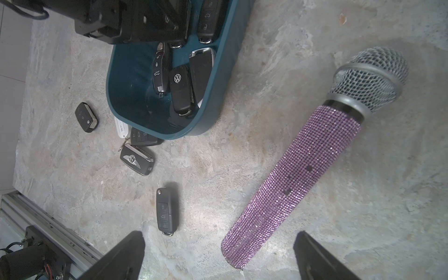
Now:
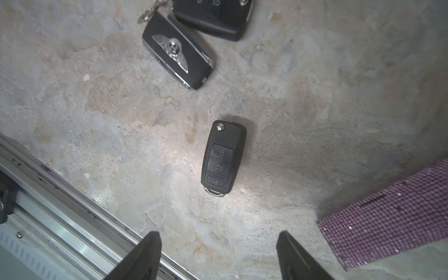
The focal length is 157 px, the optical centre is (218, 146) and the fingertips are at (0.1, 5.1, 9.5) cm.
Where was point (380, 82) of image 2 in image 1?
[230, 144]
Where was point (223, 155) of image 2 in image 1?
[164, 208]
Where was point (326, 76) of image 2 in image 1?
[205, 148]
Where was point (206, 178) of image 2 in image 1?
[159, 225]
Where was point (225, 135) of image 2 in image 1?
[162, 196]
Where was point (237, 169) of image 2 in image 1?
[177, 214]
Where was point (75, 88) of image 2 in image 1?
[97, 190]
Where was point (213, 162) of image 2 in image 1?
[159, 214]
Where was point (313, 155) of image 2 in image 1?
[214, 193]
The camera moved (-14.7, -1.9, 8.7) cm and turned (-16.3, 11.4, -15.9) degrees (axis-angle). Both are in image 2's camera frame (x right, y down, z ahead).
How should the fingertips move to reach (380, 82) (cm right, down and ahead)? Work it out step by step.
In image 1: (230, 144)
Lens distortion: small
Corrected for the turn = (230, 144) rotated by (16.3, -11.4, 15.9) degrees = (205, 97)
Parallax in x = 205 - 380 = -175 px
Pixels from centre = 205 - 218 = -13 px
Depth = (focal length × move right - pixels from centre × move ahead) / parallax = (157 × (-14.7) - (-13) × 8.7) / (-175) = (-2307.9 - (-113.1)) / (-175) = -2194.8 / (-175) = 12.5 cm
Right of the camera ≈ 13.0 cm
Down from the camera ≈ -4.8 cm
From the fingertips = (right, down, depth) - fingertips = (13.0, -4.8, 12.5) - (0.1, 5.1, 9.5) = (12.9, -9.9, 3.0) cm
Is that point where the fingertips would close? no
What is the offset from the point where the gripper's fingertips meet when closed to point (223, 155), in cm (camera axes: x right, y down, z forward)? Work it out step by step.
In image 1: (164, 208)
Lens distortion: small
Corrected for the turn = (164, 208) rotated by (16.3, -11.4, 15.9) degrees = (121, 143)
Parallax in x = 121 - 223 = -102 px
Pixels from centre = 121 - 218 = -97 px
Depth = (focal length × move right - pixels from centre × move ahead) / parallax = (157 × (-14.7) - (-97) × 8.7) / (-102) = (-2307.9 - (-843.9)) / (-102) = -1464 / (-102) = 14.4 cm
Right of the camera = (x - centre x) × depth / focal length = (223 - 218) × 14.4 / 157 = 0.5 cm
Down from the camera = (y - centre y) × depth / focal length = (155 - 146) × 14.4 / 157 = 0.8 cm
From the fingertips = (right, down, depth) - fingertips = (0.5, 0.8, 14.4) - (0.1, 5.1, 9.5) = (0.4, -4.3, 4.9) cm
Is that point where the fingertips would close? no
